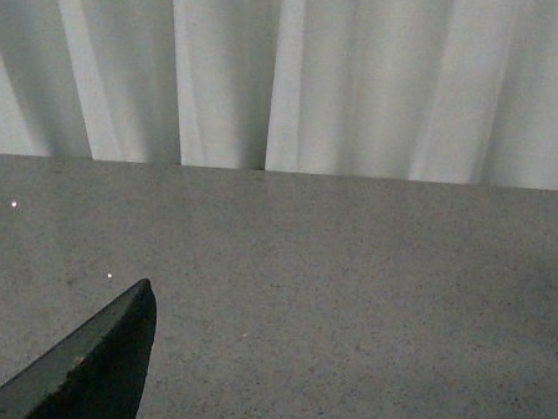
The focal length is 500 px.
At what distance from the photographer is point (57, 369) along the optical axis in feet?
0.246

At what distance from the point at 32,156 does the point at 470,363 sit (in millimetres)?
669

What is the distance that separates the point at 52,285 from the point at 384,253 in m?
0.351

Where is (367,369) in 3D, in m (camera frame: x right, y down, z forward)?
(0.076, 0.137, 0.423)

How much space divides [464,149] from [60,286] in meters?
0.514

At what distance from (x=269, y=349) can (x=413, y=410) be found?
13.2 cm

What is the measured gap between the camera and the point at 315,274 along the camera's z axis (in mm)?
527

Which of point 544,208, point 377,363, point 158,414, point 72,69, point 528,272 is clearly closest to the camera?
point 158,414

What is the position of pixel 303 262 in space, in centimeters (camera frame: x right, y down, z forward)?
(2.8, 5.8, 54.4)

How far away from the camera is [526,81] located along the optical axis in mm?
596

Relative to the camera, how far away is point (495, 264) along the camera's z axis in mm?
534

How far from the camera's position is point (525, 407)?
38.7 cm

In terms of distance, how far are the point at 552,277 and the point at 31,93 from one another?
0.708 meters

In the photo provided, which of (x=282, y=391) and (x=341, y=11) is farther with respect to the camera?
(x=341, y=11)

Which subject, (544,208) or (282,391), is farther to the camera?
(544,208)

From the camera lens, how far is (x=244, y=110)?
0.677 m

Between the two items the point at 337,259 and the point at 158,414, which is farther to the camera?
the point at 337,259

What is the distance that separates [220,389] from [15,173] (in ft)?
1.604

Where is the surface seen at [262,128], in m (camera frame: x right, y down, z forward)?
(-0.022, -0.116, 0.712)

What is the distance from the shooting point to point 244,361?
0.434 meters

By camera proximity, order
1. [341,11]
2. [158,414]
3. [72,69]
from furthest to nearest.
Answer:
[72,69]
[341,11]
[158,414]

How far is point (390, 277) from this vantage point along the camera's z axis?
1.704 feet

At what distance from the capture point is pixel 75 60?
638mm
